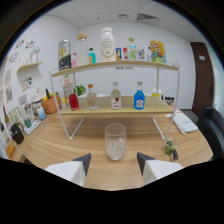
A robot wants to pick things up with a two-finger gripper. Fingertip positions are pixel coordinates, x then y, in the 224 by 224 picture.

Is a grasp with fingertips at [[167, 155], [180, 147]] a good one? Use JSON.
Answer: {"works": true}

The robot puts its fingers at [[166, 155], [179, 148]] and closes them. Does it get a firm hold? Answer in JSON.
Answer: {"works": true}

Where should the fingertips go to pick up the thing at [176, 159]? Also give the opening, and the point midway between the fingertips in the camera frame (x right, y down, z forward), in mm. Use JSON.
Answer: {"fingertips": [[161, 151], [179, 152]], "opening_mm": 88, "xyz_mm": [235, 157, 263]}

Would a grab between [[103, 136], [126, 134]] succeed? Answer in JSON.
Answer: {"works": true}

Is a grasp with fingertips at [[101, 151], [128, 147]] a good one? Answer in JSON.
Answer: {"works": false, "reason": "misses"}

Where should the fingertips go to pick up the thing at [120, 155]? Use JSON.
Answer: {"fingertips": [[102, 137], [128, 135]]}

